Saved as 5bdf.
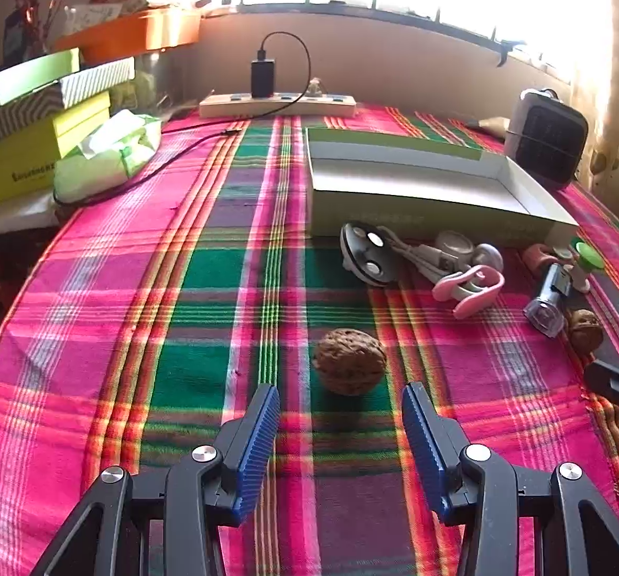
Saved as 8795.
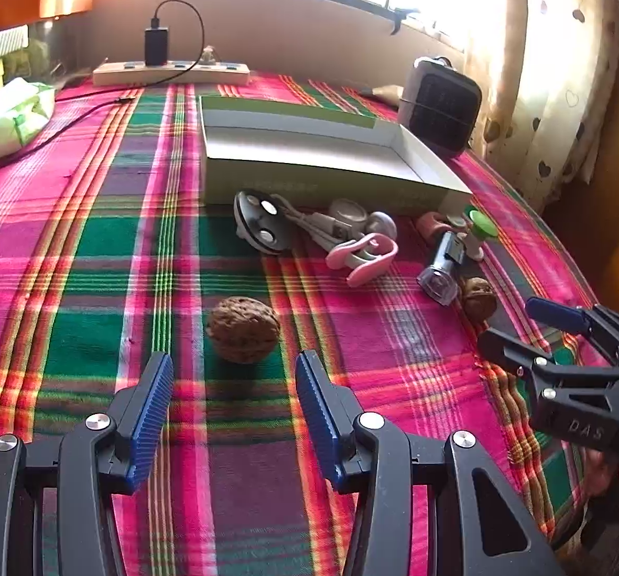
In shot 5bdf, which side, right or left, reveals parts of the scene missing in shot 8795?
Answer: left
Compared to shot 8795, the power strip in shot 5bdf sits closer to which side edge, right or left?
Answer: right
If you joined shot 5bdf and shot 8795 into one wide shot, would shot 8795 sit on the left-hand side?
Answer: no
